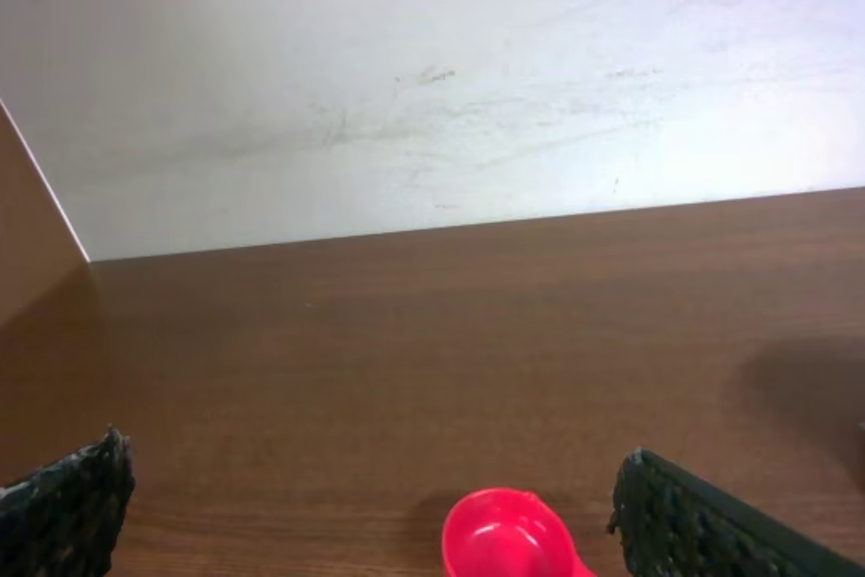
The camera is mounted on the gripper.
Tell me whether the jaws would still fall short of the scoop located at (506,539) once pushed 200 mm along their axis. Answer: Nope
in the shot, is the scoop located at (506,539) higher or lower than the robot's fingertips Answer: Lower
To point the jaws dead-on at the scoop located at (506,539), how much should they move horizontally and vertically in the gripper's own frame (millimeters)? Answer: 63 mm right, then 154 mm down
